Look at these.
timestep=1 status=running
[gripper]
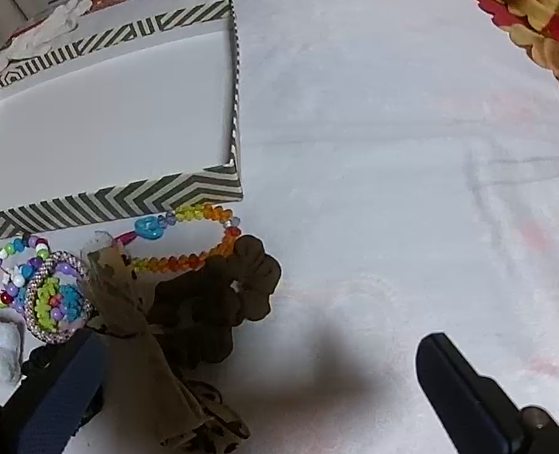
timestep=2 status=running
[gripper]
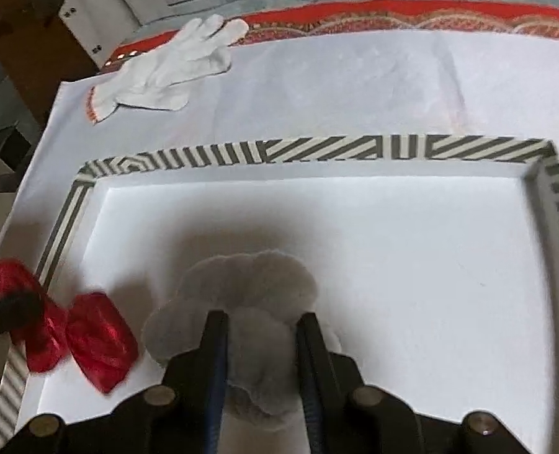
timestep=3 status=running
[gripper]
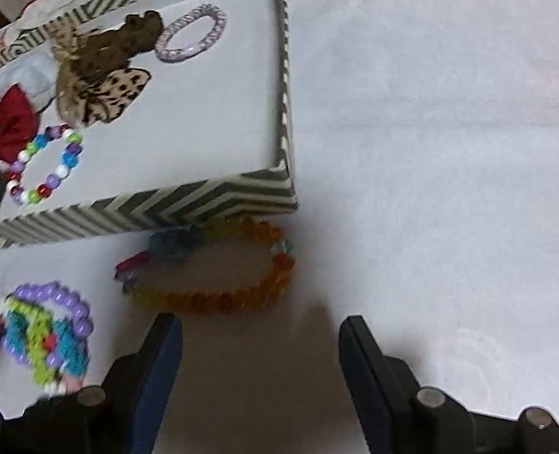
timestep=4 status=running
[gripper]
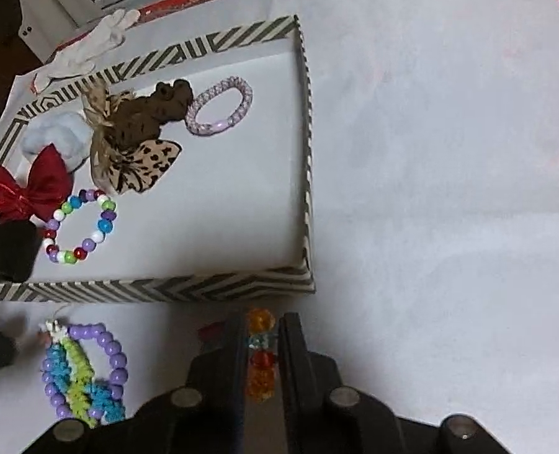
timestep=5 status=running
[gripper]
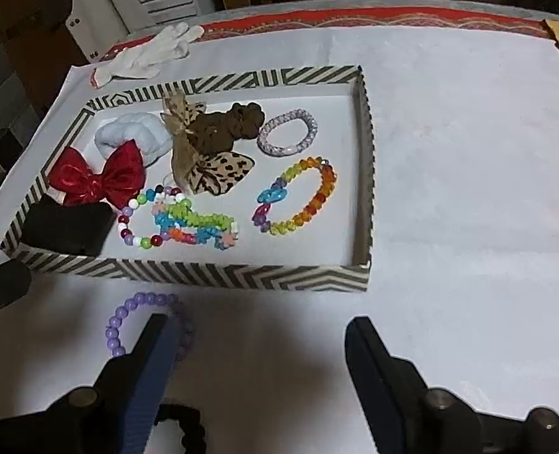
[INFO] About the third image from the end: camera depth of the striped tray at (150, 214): 16.9 centimetres
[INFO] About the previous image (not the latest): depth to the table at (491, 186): 19.8 centimetres
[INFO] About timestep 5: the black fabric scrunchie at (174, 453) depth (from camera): 20.0 centimetres
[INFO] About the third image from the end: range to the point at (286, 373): 14.4 centimetres
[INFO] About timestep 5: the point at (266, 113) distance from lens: 37.5 centimetres
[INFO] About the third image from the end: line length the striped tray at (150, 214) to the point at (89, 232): 4.6 centimetres
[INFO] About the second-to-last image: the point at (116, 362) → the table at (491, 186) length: 24.1 centimetres
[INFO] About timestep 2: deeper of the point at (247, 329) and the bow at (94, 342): the bow at (94, 342)
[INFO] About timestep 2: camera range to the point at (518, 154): 19.2 centimetres
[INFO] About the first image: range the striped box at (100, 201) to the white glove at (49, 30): 42.8 centimetres
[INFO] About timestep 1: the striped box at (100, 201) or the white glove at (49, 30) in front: the striped box
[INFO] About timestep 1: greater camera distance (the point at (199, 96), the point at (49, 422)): the point at (199, 96)
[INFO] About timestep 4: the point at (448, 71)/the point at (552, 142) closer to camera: the point at (552, 142)
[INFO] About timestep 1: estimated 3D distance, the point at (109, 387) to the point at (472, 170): 26.9 centimetres
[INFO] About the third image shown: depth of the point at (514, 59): 18.6 centimetres
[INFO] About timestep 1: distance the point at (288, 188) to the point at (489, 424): 19.6 centimetres
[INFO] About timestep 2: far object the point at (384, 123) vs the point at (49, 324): the point at (384, 123)
